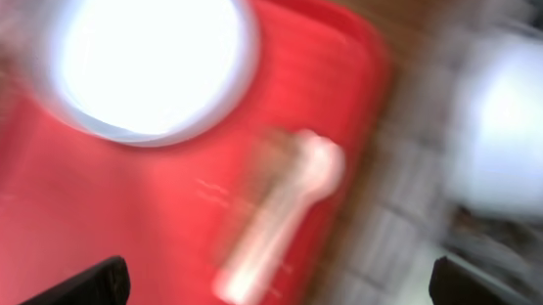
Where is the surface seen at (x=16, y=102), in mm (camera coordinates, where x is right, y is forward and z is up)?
(-228, 288, 45)

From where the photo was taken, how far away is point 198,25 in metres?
0.288

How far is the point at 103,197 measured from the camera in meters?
0.277

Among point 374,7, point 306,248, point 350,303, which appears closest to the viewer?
point 350,303

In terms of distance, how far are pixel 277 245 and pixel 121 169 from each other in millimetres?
151

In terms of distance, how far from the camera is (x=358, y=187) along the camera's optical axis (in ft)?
0.916

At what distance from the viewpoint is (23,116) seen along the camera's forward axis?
0.939 feet

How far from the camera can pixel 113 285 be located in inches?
3.41

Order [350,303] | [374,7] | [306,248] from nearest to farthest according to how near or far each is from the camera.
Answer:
[350,303], [306,248], [374,7]

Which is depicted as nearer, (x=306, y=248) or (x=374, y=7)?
(x=306, y=248)

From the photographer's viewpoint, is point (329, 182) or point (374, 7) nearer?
point (329, 182)

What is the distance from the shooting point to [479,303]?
0.071m

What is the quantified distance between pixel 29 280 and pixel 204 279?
0.485 feet

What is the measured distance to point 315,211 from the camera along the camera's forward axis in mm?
269

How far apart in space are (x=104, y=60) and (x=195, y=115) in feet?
0.318

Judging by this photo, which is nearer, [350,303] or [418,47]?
[350,303]

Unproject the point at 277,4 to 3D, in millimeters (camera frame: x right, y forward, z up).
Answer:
(6, 297, 138)

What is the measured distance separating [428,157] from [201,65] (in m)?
0.200

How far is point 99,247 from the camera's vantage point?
273 mm

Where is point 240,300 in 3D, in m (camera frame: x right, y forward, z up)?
(-0.026, 0.261, -0.123)

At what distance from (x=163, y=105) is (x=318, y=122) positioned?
13.7 cm

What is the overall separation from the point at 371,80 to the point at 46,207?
309mm

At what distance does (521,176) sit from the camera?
0.547 feet
